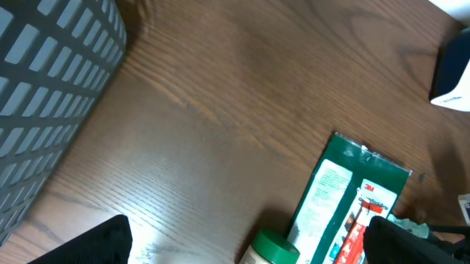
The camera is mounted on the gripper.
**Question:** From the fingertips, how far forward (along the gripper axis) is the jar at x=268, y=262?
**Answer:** 16.1 centimeters.

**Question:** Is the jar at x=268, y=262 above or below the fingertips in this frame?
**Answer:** Below.

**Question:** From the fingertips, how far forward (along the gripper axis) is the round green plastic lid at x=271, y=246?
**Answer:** 17.3 centimeters.

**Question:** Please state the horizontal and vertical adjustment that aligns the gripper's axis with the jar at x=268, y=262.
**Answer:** Right 3.0 centimeters, down 22.2 centimeters.

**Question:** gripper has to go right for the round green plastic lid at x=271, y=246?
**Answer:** Yep.

